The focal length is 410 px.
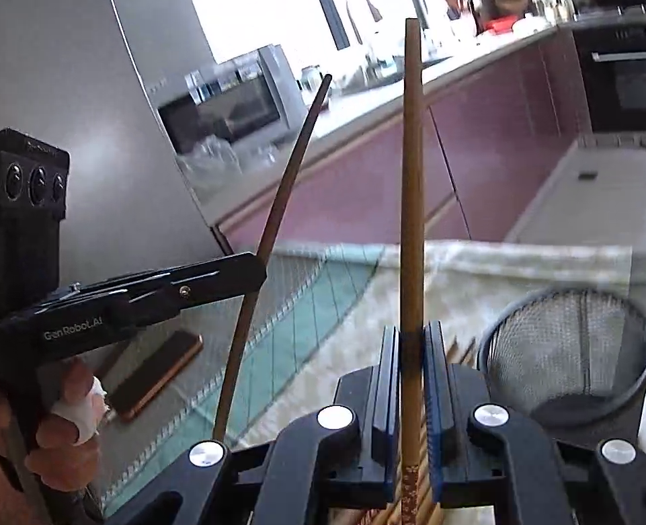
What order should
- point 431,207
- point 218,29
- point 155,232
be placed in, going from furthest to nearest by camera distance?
point 218,29 → point 431,207 → point 155,232

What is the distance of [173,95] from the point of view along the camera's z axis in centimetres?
86.7

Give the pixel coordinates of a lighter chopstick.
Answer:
[413,175]

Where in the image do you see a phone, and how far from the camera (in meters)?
(156,374), 0.475 meters

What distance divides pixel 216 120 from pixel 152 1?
0.637 meters

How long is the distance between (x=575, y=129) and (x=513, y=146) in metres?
0.901

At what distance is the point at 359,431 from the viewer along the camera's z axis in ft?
0.269

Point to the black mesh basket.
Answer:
[573,357]

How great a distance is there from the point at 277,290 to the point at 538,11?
2.560 meters

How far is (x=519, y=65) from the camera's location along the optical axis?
149.6 centimetres

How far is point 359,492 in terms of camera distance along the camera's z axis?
71 millimetres

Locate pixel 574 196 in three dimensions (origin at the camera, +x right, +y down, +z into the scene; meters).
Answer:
(1.184, -0.308, 1.683)

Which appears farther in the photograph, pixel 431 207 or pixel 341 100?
pixel 341 100

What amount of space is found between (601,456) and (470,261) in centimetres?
35.2

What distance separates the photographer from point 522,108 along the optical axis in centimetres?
153.3

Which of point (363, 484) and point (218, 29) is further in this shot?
point (218, 29)

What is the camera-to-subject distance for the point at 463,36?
1.963 meters

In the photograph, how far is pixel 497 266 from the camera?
0.371m

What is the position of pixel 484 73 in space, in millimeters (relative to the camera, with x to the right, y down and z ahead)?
(567, -693, 1310)

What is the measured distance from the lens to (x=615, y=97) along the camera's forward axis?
171.1 cm
